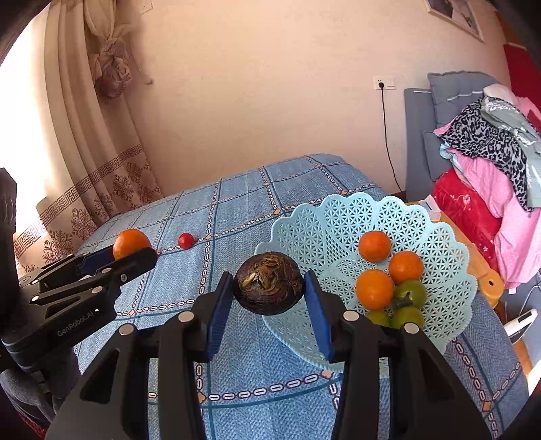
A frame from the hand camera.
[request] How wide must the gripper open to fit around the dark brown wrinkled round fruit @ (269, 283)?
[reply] 3.8 centimetres
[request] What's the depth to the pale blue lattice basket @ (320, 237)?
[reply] 24.9 centimetres
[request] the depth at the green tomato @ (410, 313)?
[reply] 12.7 centimetres
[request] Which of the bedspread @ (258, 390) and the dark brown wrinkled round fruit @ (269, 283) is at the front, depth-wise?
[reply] the dark brown wrinkled round fruit
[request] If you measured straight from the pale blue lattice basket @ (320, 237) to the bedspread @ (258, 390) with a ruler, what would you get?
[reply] 18.5 centimetres
